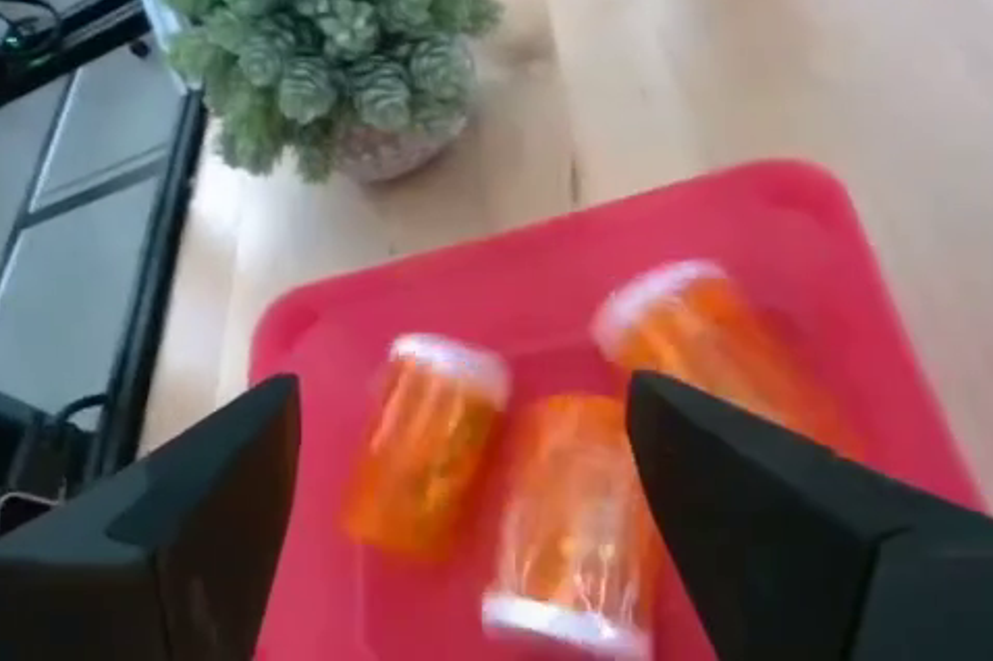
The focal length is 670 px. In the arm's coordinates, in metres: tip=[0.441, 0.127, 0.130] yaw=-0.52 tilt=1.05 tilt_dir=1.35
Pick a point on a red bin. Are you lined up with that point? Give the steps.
Red bin: pixel (584, 225)
Spot straight below the gripper: (613, 532)
Offset right in the image ≈ 0.010 m (as if seen from straight overhead; perspective puts the point's pixel left of the landing spot)
Offset up in the image ≈ 0.083 m
Image right, in the arm's axes = (cos(yaw), sin(yaw)) = (cos(-0.52), sin(-0.52)) = (0.868, -0.497)
Image up, in the arm's axes = (-sin(yaw), cos(yaw)) = (0.497, 0.868)
Move = offset right × image right + offset up × image up = 0.010 × (0.868, -0.497) + 0.083 × (0.497, 0.868) = (0.050, 0.067) m
New position = tip + move = (0.441, 0.127) + (0.050, 0.067) = (0.491, 0.194) m
Length of the move = √(0.050² + 0.067²) = 0.084 m
Lined up (within 0.02 m)? 0.084 ≥ 0.02, so no
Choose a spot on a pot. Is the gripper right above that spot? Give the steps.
Pot: pixel (399, 148)
Spot straight below the gripper: (613, 532)
Offset right in the image ≈ -0.062 m
Offset up in the image ≈ 0.167 m
Image right, in the arm's axes = (cos(yaw), sin(yaw)) = (cos(-0.52), sin(-0.52)) = (0.868, -0.497)
Image up, in the arm's axes = (-sin(yaw), cos(yaw)) = (0.497, 0.868)
Move = offset right × image right + offset up × image up = -0.062 × (0.868, -0.497) + 0.167 × (0.497, 0.868) = (0.029, 0.176) m
New position = tip + move = (0.441, 0.127) + (0.029, 0.176) = (0.470, 0.303) m
Length of the move = √(0.029² + 0.176²) = 0.178 m
Lined up (within 0.02 m)? 0.178 ≥ 0.02, so no
